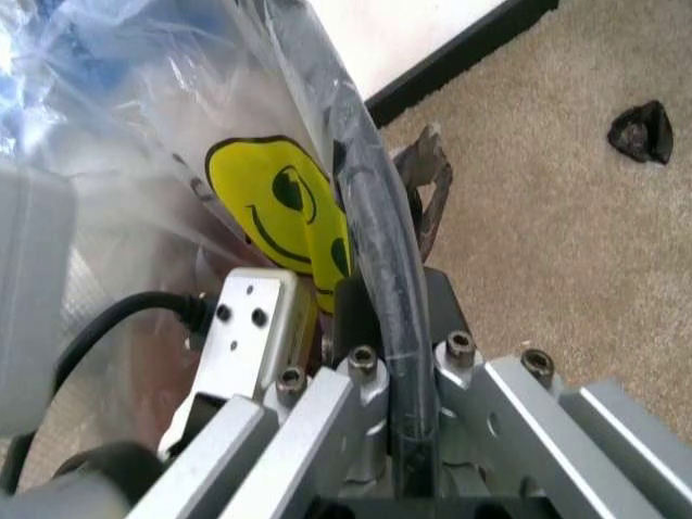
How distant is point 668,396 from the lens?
0.343m

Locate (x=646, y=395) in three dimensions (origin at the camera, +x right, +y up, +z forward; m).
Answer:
(0.299, -0.102, 0.348)

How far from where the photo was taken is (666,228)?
0.381 meters

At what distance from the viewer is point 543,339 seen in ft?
1.278

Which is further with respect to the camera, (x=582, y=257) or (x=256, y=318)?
(x=582, y=257)

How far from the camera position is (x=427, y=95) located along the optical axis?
1.707ft

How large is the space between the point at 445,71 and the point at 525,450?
50.2 centimetres

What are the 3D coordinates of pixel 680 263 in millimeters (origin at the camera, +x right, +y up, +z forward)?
(350, -3, 368)

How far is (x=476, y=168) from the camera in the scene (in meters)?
0.471

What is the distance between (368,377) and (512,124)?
469mm

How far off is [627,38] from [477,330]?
34.9 cm

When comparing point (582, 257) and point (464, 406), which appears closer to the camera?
point (464, 406)

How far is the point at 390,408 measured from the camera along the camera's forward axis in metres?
0.090

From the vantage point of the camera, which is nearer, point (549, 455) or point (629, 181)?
point (549, 455)

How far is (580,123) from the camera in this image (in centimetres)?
44.5

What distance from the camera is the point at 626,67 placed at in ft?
1.457

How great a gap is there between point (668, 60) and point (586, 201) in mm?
171

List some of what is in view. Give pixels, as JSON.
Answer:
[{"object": "yellow smiley", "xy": [279, 216]}]
